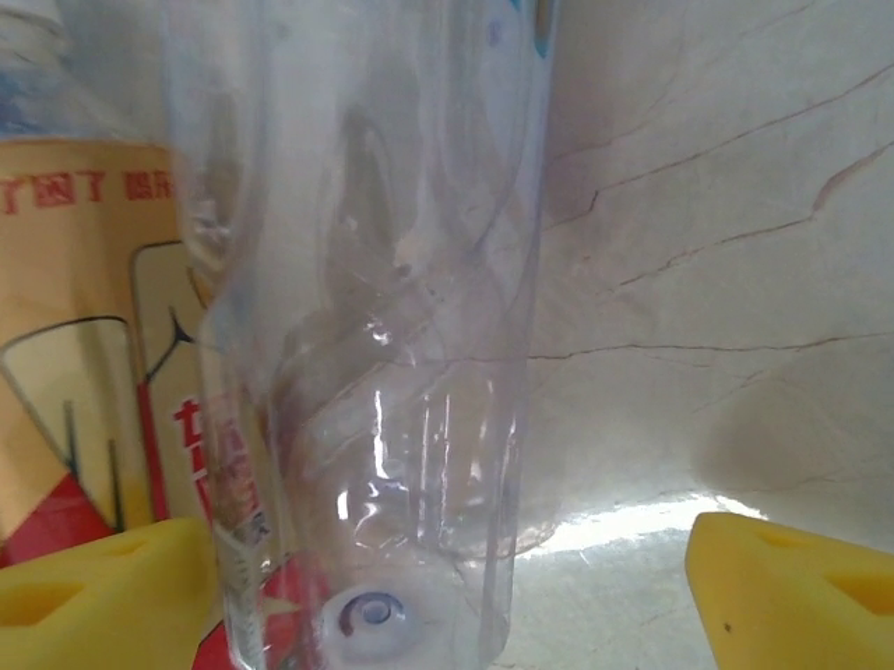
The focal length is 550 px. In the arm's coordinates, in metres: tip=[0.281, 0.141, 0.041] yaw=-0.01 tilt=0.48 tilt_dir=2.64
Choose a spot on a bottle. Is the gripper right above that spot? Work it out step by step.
Bottle: at (358, 140)
Going straight down, the gripper lands at: (511, 462)
Offset right in the picture: about -0.035 m
Offset up in the picture: about 0.070 m
Picture right, in the arm's axes = (cos(yaw), sin(yaw)) = (cos(-0.01), sin(-0.01)) = (1.000, -0.010)
Picture up, in the arm's axes = (-sin(yaw), cos(yaw)) = (0.010, 1.000)
Move = offset right * picture right + offset up * picture up = -0.035 * (1.000, -0.010) + 0.070 * (0.010, 1.000) = (-0.034, 0.070) m
New position = tip + move = (0.281, 0.141) + (-0.034, 0.070) = (0.247, 0.211) m
Distance to move = sqrt((-0.034)^2 + 0.070^2) = 0.078 m
Lined up (within 0.02 m)? 0.078 >= 0.02, so no
